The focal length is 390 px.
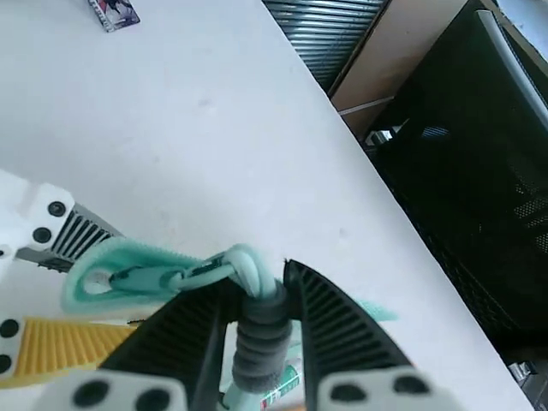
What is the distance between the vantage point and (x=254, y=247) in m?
0.41

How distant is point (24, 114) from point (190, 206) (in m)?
0.17

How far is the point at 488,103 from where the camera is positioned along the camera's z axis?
0.53 metres

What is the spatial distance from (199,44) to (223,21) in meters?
0.08

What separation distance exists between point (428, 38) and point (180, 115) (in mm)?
1174

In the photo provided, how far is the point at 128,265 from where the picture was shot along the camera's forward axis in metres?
0.14

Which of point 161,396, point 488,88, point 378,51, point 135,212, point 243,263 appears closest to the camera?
point 161,396

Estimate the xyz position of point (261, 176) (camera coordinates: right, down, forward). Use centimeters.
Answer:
(-2.5, -3.5, 46.0)

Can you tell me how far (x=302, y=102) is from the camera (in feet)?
1.88

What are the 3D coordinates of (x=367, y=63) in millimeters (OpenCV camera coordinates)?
(269, -447, 1218)

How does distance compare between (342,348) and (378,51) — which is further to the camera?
(378,51)

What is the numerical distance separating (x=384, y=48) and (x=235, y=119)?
896 millimetres

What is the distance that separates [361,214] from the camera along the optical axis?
0.51 metres

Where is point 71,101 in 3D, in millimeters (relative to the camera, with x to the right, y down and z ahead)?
(-213, -105, 392)

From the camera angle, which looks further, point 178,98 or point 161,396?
point 178,98

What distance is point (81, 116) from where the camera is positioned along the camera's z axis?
1.274 ft

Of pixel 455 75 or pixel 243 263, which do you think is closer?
pixel 243 263

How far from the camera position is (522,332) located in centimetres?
62.5

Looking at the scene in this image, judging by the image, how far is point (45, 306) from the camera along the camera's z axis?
29.1 cm

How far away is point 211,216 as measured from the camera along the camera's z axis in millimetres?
400

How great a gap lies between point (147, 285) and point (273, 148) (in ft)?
1.25

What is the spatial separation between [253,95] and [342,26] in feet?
2.46

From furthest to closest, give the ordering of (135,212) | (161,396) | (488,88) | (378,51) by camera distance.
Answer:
(378,51), (488,88), (135,212), (161,396)
